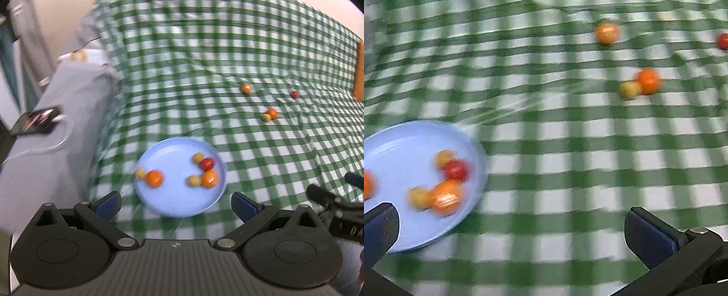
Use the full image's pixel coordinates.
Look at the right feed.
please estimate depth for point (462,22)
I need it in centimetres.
Its depth is about 65.7 cm.
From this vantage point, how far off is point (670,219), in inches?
That's 14.0 in.
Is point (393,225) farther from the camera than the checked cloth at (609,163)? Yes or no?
no
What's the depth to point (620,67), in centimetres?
Looks like 54.4 cm.
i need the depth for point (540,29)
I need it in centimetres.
Depth: 63.4 cm.
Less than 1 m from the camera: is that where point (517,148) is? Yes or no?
yes
